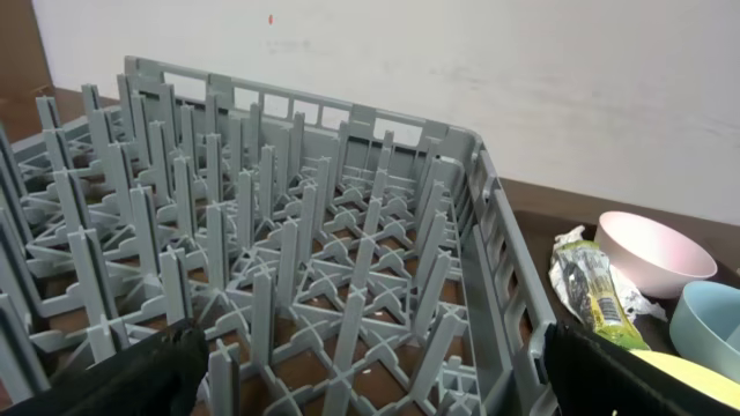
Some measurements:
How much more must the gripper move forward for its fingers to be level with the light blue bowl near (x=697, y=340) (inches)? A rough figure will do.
7in
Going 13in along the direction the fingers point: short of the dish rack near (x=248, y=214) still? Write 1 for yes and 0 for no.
0
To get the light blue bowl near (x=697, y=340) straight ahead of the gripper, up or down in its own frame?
down
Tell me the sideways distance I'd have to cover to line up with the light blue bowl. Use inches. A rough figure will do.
11in right
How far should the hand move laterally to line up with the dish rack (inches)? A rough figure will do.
4in left
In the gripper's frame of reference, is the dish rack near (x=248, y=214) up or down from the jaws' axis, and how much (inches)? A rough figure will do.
3in down
